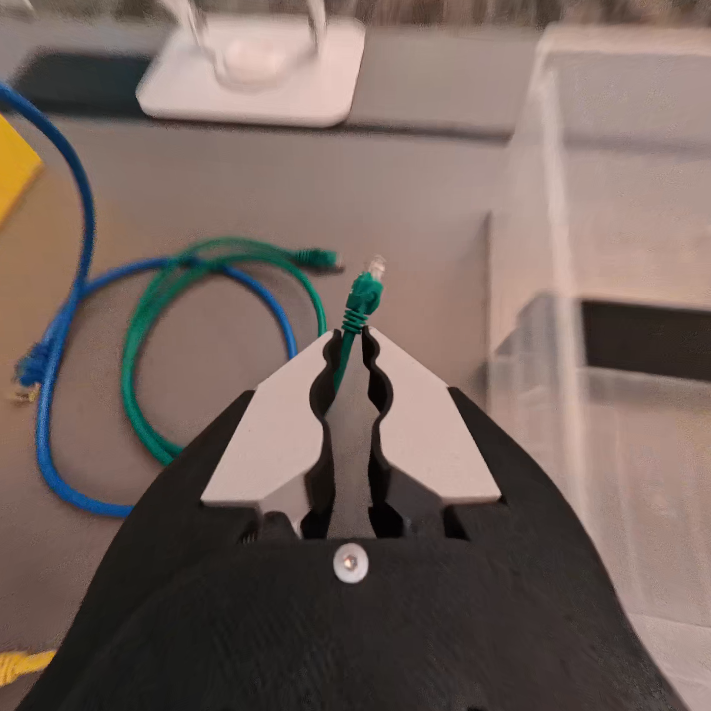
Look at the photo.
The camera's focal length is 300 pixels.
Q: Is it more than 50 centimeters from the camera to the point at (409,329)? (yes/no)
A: no
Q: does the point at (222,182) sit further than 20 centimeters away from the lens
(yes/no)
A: yes
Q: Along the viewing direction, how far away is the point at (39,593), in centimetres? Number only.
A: 16.6
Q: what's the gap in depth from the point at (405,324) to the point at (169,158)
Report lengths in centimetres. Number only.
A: 7.0
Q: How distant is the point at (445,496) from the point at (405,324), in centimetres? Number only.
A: 16.3
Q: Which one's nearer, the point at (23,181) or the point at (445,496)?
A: point at (445,496)
